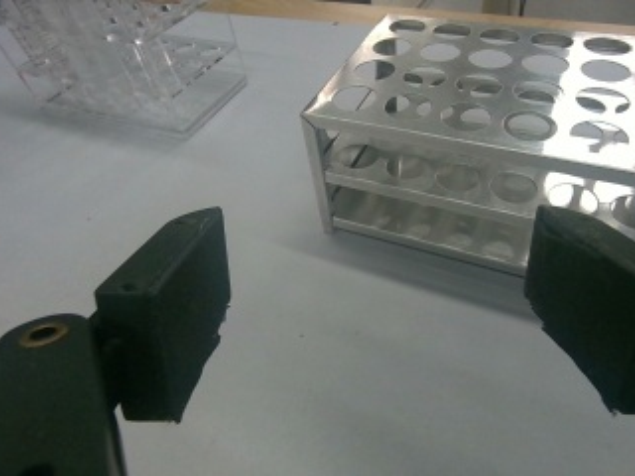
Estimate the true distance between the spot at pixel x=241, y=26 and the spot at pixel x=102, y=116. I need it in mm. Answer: 171 mm.
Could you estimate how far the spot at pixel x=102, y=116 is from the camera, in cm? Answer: 35 cm.
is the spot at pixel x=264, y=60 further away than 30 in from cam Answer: Nope.
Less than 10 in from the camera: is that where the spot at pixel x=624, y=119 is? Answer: Yep.
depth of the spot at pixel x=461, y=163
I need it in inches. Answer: 6 in.
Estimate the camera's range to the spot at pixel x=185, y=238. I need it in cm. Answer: 9 cm.
